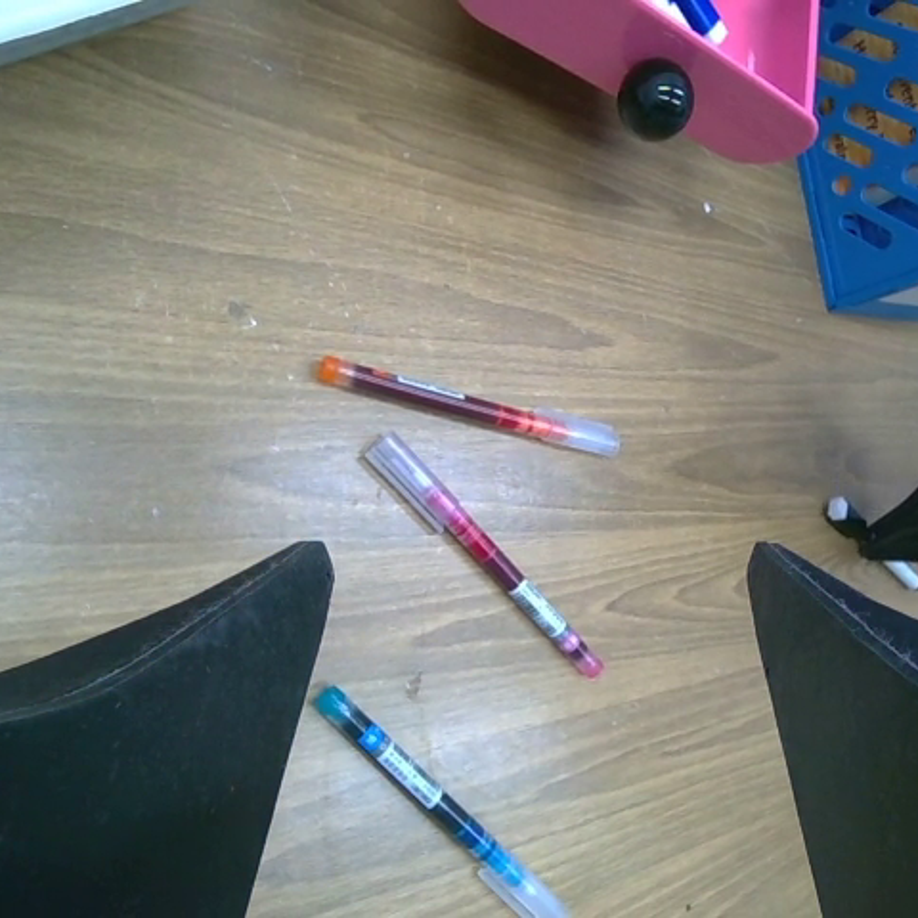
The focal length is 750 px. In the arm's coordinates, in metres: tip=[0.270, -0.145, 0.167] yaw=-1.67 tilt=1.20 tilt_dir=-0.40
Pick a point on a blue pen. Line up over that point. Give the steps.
Blue pen: at (502, 871)
Going straight down, the gripper lands at: (293, 596)
Error right in the image ≈ 0.087 m
Error up in the image ≈ -0.104 m
Image right, in the arm's axes = (cos(yaw), sin(yaw)) = (cos(-1.67), sin(-1.67)) = (-0.099, -0.995)
Image up, in the arm's axes = (-sin(yaw), cos(yaw)) = (0.995, -0.099)
Move = error right × image right + error up × image up = 0.087 × (-0.099, -0.995) + (-0.104) × (0.995, -0.099) = (-0.112, -0.076) m
New position = tip + move = (0.270, -0.145) + (-0.112, -0.076) = (0.158, -0.221) m
Length of the move = √((-0.112)² + (-0.076)²) = 0.135 m
Lined up before moving (within 0.02 m)? 0.135 ≥ 0.02, so no
